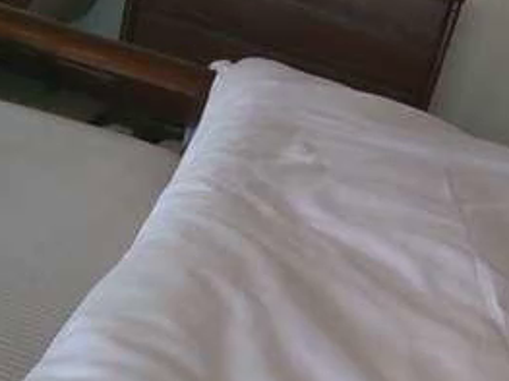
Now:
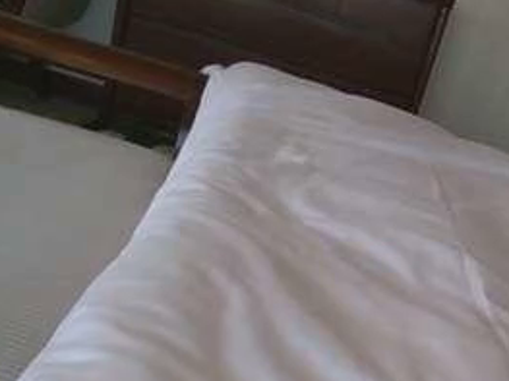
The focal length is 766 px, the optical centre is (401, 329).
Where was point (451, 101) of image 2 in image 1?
[462, 98]
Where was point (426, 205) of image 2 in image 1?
[437, 208]
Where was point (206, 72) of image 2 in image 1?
[213, 68]
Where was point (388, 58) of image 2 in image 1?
[398, 54]
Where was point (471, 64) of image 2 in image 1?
[482, 60]
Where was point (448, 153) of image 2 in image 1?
[459, 153]
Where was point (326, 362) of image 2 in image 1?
[333, 377]
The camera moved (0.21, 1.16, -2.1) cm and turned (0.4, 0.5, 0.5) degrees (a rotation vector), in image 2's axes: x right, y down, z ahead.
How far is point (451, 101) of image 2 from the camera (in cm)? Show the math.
In image 1: (462, 98)
Lens distortion: small
With the camera's turn undone = (462, 98) rotated by (-0.4, -0.5, -0.5) degrees = (453, 103)
Disparity in x = 453 - 451 = 2 px, too small to triangulate
Estimated depth ≈ 341.4 cm
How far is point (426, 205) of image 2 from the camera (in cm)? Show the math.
In image 1: (437, 208)
Lens distortion: small
With the camera's turn undone = (437, 208) rotated by (-0.4, -0.5, -0.5) degrees = (429, 213)
Disparity in y = 213 - 205 = 8 px, too small to triangulate
Estimated depth ≈ 87.1 cm
